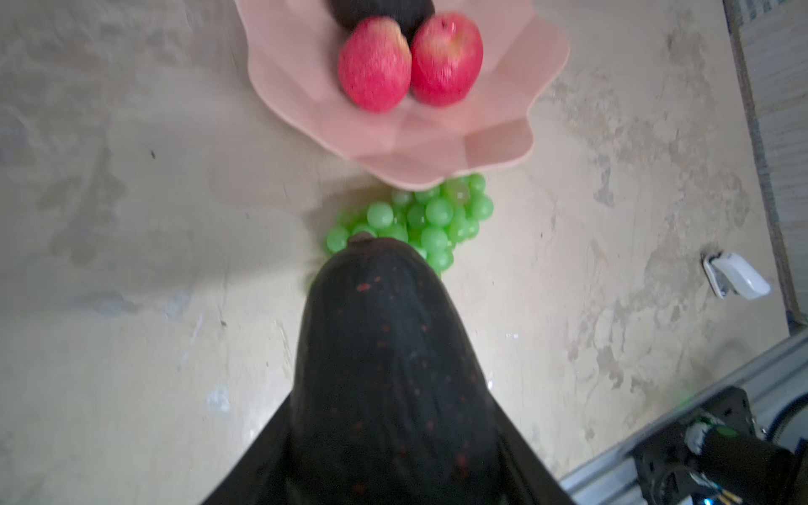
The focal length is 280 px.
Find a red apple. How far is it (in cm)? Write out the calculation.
Location: (374, 67)
Opposite edges: (338, 64), (411, 64)
Apparent size = 411 - 338 = 73 px
Real size ≈ 5.3 cm
Distance = focal length * real size / apparent size = 280 * 5.3 / 73 = 20.3 cm
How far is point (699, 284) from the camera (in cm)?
35.6
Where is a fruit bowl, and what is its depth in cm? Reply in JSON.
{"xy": [419, 144], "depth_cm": 23.1}
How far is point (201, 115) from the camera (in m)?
0.209
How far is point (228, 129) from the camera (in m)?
0.214
